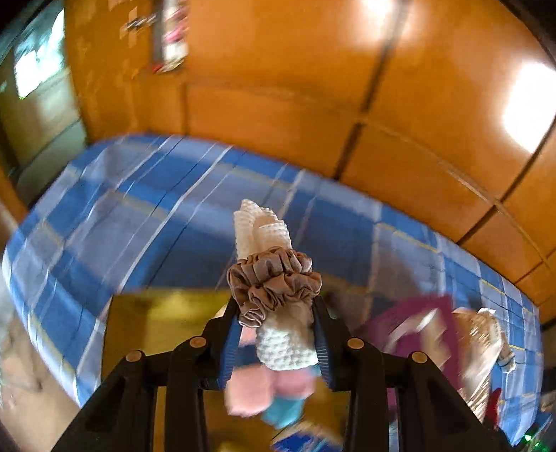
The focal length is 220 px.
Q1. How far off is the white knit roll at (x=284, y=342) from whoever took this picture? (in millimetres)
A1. Looks like 100 mm.

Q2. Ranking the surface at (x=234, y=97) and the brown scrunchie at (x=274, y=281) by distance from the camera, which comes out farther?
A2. Probably the surface at (x=234, y=97).

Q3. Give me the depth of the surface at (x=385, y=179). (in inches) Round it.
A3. Its depth is about 16 in.

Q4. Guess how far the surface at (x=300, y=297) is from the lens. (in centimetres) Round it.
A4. Its depth is about 11 cm.

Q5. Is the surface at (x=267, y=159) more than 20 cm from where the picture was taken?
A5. yes

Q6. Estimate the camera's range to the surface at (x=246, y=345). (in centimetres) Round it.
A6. Estimated at 20 cm.

